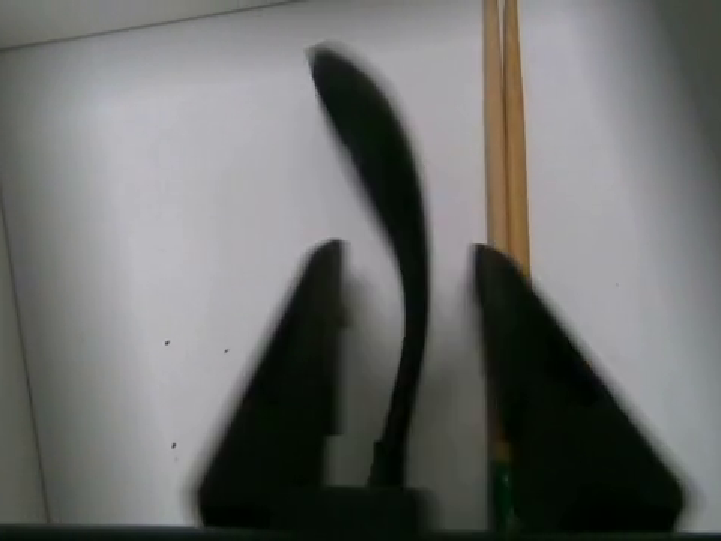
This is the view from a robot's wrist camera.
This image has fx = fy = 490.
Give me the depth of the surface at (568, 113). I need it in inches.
The camera sees the surface at (568, 113) at a depth of 6.5 in.
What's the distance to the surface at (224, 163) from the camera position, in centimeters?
From the viewpoint of this photo, the surface at (224, 163) is 15.3 cm away.
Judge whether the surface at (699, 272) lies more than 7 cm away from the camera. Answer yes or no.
yes
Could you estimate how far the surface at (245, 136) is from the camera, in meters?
From where the picture was taken, the surface at (245, 136) is about 0.155 m away.
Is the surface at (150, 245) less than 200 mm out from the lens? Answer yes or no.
yes
